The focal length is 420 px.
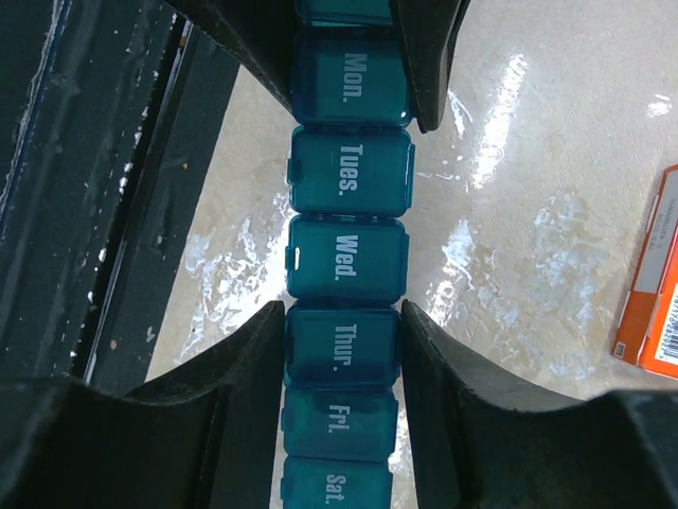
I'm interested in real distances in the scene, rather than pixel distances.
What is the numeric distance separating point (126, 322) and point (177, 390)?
0.655 ft

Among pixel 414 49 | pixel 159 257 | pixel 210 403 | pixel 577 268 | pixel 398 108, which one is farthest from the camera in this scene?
pixel 159 257

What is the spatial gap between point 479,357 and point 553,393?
0.023 metres

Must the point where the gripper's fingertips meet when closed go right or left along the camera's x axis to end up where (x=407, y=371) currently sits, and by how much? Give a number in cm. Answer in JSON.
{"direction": "right", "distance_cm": 2.1}

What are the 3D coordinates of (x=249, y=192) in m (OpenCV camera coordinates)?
(-0.052, -0.037, 0.222)

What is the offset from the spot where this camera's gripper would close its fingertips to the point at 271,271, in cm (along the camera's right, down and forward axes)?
(-3.9, -1.2, 7.2)

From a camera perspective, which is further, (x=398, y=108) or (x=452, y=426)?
(x=398, y=108)

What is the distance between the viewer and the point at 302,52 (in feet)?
0.424

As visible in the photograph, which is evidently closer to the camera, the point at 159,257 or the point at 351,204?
the point at 351,204

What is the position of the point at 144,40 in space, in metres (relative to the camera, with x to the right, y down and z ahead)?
(-0.110, -0.119, 0.224)

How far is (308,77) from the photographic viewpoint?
0.425 feet

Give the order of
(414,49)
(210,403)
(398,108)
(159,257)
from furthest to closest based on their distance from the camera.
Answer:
(159,257) > (398,108) > (414,49) > (210,403)

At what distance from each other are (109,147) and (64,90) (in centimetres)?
4.0

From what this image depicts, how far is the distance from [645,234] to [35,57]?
1.094 feet

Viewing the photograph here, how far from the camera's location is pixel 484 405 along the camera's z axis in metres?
0.061

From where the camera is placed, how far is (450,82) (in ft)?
0.701

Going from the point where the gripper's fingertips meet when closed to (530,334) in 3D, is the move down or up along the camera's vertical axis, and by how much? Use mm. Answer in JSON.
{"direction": "down", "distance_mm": 19}

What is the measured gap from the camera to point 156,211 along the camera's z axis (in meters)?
0.238

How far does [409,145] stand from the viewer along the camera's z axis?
13.4cm

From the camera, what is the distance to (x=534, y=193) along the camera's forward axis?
0.689ft

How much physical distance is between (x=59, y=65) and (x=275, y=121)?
12.3 cm

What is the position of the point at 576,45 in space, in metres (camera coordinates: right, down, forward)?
(0.116, -0.109, 0.208)

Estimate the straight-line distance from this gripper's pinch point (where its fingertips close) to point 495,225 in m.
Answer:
0.105

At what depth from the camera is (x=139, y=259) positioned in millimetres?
242

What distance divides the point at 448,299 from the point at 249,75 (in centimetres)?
15.9

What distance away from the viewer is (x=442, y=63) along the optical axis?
110 mm

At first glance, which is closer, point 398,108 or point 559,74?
point 398,108
